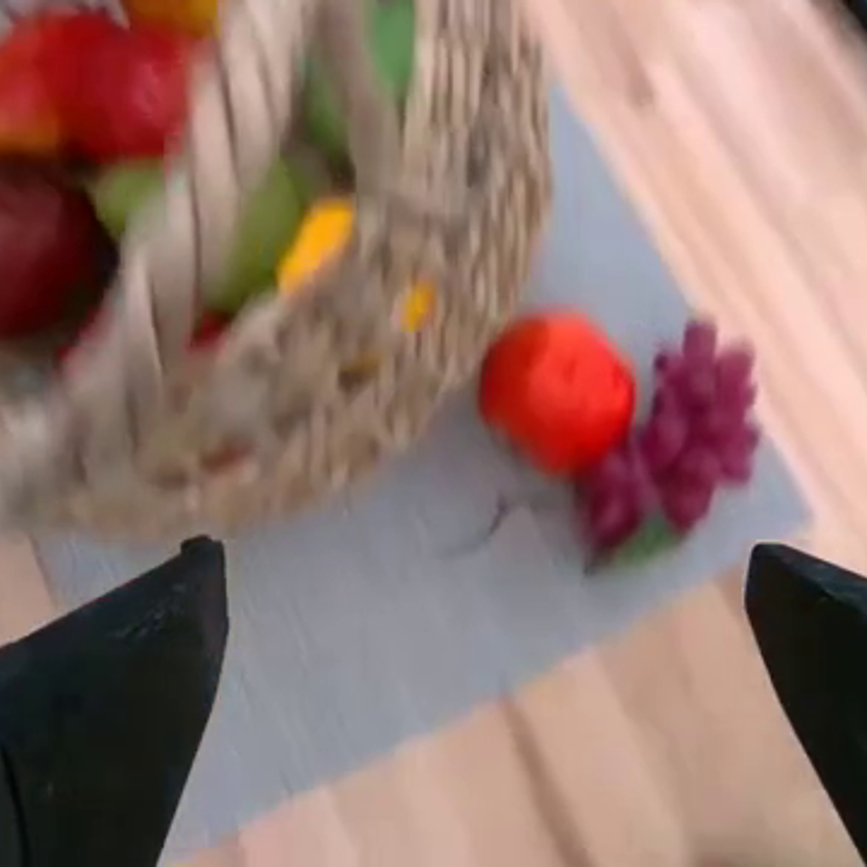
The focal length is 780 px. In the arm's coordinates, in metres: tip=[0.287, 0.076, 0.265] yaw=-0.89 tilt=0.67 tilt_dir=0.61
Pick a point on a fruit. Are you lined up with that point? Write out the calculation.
Fruit: at (13, 244)
Spot straight below the gripper: (417, 654)
Gap right in the picture ≈ -0.177 m
Gap up in the picture ≈ 0.163 m
Picture right, in the arm's axes = (cos(yaw), sin(yaw)) = (cos(-0.89), sin(-0.89)) = (0.629, -0.777)
Picture up, in the arm's axes = (-sin(yaw), cos(yaw)) = (0.777, 0.629)
Move = gap right · picture right + gap up · picture up = -0.177 · (0.629, -0.777) + 0.163 · (0.777, 0.629) = (0.015, 0.240) m
Target = tip + move = (0.287, 0.076) + (0.015, 0.240) = (0.302, 0.316) m
Length of the move = √(0.015² + 0.240²) = 0.240 m
Lined up (within 0.02 m)? 0.240 ≥ 0.02, so no
